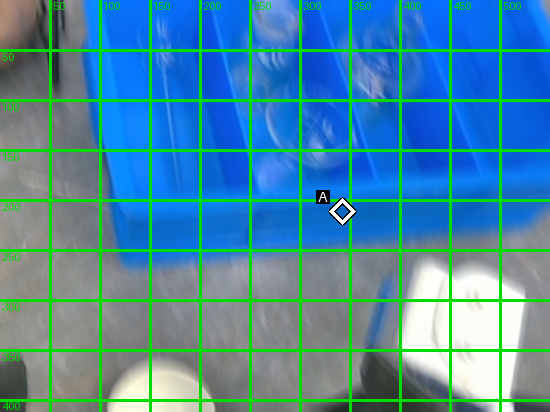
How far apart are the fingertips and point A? 9.8in
